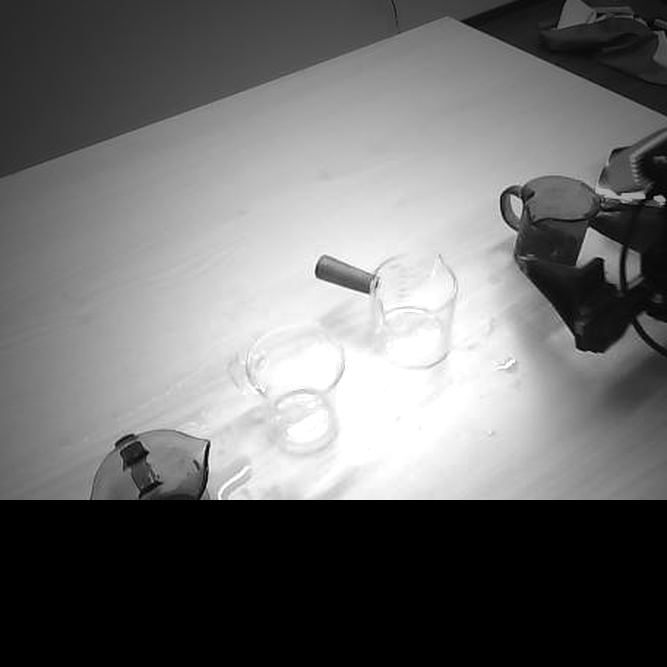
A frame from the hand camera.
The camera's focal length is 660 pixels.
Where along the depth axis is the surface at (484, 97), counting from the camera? ~0.757 m
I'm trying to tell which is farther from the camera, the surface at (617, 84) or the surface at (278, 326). the surface at (617, 84)
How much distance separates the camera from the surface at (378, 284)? ~0.477 m
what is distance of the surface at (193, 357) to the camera ~0.484 m
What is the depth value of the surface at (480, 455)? ~0.417 m
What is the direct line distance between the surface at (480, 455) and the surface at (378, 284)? ~0.136 m
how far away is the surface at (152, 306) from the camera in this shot ~0.524 m
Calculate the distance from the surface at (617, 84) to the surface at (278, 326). ~2.243 m
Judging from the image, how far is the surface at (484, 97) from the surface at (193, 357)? ~0.461 m
